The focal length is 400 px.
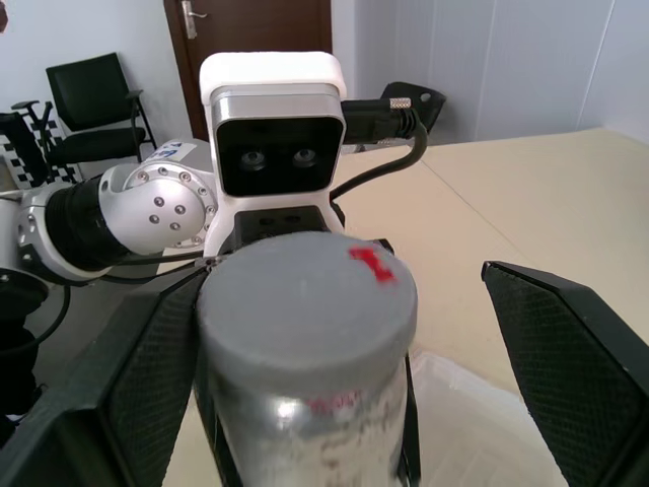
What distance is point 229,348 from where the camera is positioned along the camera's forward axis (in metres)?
0.074

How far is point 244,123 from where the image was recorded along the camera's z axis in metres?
0.119

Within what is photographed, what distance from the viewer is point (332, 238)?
3.88 inches

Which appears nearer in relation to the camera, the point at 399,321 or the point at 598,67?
the point at 399,321

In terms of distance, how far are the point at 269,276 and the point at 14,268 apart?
0.740ft

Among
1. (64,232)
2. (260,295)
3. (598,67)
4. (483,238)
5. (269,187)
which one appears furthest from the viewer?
(598,67)

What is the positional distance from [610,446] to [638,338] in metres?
0.017

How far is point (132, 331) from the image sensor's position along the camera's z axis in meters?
0.064

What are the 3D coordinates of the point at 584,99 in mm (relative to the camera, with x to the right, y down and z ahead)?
(535, -289, 795)

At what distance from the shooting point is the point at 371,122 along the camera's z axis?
15.3 cm

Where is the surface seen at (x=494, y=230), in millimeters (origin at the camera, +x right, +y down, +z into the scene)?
(203, -15, 460)

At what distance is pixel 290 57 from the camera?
0.414ft

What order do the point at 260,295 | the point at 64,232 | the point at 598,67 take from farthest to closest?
the point at 598,67 → the point at 64,232 → the point at 260,295

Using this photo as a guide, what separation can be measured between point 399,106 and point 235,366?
0.118 metres

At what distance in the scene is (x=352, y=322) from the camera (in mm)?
74

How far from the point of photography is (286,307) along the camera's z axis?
7.9cm

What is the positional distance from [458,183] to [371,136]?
453mm

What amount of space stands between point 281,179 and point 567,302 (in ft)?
0.331

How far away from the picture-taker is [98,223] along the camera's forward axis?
22.8cm

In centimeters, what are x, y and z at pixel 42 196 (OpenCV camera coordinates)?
(-16.8, -2.9, 24.0)

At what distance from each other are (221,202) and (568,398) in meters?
0.125

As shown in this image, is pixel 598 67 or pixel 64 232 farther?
pixel 598 67

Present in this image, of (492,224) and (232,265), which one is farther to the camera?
(492,224)
